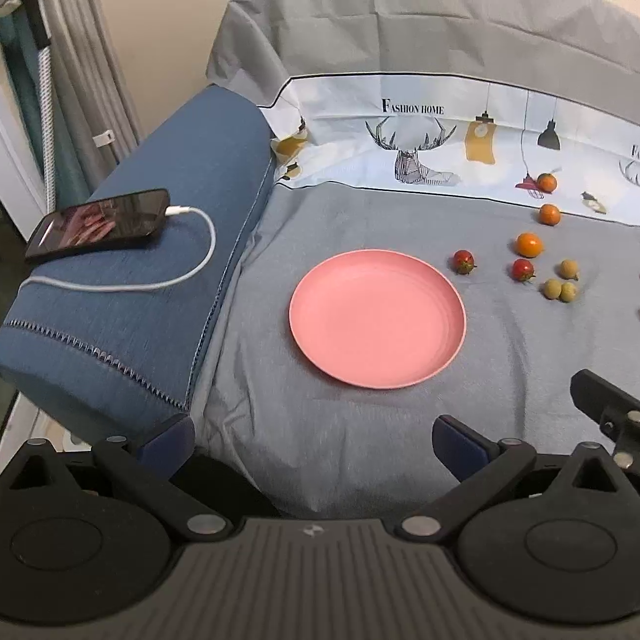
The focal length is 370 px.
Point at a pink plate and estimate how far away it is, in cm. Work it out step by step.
Location: (377, 320)
Edge pixels: (288, 319), (465, 319)
Apparent size = 465 - 288 = 177 px
Actual size ≈ 19.9 cm
Distance = focal length · actual size / apparent size = 370 · 19.9 / 177 = 41.6 cm
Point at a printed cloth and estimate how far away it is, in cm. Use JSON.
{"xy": [449, 143], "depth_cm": 62.9}
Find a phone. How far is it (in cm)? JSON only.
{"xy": [99, 224], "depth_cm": 30.2}
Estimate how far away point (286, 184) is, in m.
0.608
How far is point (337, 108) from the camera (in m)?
0.620
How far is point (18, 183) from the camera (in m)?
0.713
